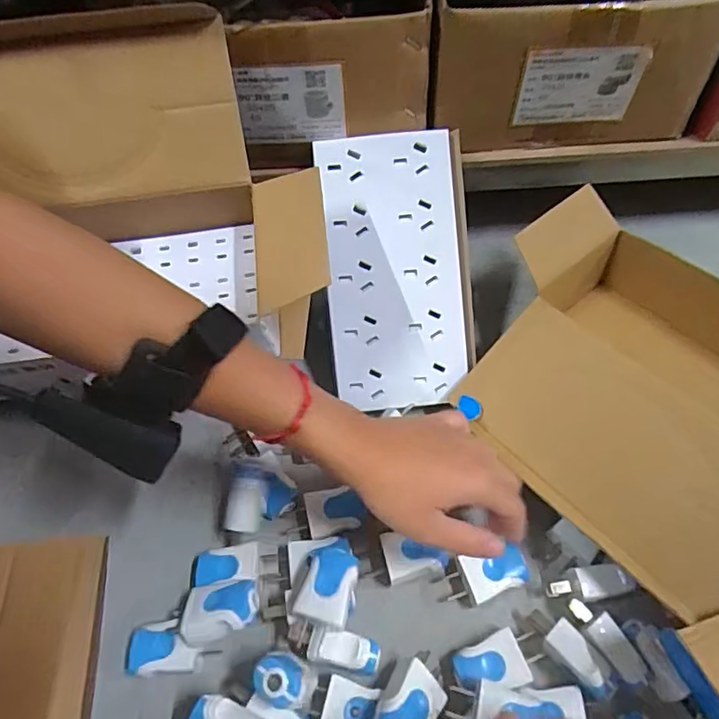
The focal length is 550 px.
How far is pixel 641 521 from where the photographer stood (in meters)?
0.352

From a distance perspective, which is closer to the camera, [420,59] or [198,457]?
[420,59]

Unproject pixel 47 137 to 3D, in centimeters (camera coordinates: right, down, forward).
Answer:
(-20.3, -14.6, 35.8)

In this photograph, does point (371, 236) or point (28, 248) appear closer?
point (28, 248)

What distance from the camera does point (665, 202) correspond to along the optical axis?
539 mm

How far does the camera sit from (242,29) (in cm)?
34.7

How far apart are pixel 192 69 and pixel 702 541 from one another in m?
0.432

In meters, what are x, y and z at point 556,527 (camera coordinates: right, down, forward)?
(0.137, 0.116, 0.390)

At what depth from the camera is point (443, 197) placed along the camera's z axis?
41.9 centimetres

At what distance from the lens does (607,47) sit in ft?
1.204

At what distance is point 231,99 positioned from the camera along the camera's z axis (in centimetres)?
36.3

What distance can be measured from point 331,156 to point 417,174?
67 mm

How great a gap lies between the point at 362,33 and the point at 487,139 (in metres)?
0.143

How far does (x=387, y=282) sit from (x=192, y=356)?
0.689 feet

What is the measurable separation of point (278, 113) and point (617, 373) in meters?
0.314

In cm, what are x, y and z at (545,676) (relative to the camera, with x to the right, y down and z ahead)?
(11.9, 20.0, 36.3)

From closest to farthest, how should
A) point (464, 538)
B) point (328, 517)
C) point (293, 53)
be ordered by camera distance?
1. point (464, 538)
2. point (293, 53)
3. point (328, 517)

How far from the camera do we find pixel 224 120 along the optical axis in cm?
36.9

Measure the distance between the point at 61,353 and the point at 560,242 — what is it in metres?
0.353

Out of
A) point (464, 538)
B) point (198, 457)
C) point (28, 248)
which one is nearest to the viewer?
point (28, 248)

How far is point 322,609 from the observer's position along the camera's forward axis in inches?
13.47

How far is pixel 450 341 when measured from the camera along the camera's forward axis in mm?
438

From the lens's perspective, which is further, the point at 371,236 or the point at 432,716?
the point at 371,236
